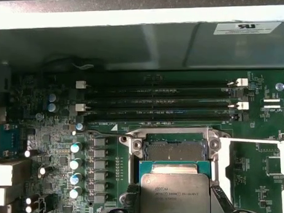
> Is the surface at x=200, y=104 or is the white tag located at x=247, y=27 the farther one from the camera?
The surface at x=200, y=104
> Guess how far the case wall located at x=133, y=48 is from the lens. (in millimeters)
Roughly 164 mm
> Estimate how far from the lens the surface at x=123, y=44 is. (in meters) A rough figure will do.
Roughly 0.16 m
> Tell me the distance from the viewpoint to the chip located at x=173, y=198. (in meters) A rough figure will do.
Roughly 0.15 m
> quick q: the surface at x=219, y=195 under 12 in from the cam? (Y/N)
Y
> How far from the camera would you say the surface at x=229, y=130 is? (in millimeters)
Roughly 222 mm
